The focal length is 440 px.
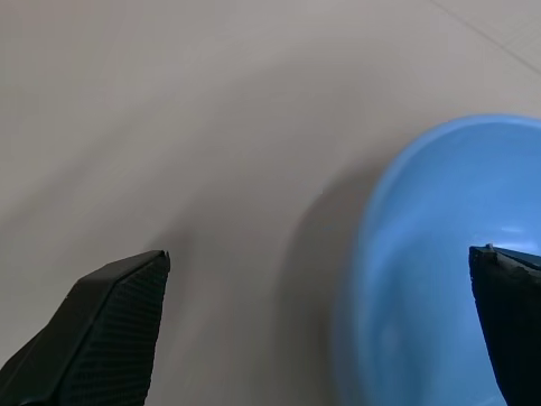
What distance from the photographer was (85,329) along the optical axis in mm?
66

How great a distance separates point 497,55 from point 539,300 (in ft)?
0.882

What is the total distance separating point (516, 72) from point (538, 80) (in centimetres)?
1.7

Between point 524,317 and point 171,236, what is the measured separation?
11.2 cm

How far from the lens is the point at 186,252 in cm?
15.2

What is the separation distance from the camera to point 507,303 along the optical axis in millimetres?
82

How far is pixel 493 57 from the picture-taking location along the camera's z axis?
0.288 meters

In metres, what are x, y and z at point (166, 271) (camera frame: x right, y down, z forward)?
(-0.024, 0.016, 0.101)

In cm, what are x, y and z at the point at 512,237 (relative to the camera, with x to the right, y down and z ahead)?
(8.5, 1.2, 15.3)

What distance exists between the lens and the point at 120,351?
0.074 metres

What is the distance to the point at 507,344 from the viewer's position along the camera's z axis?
83 millimetres

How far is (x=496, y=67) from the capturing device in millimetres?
282

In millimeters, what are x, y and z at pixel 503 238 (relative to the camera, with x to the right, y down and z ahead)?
(82, 12, 152)

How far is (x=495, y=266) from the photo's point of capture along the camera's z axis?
89 mm

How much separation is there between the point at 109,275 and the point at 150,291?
12 millimetres

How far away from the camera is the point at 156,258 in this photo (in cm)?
9.5
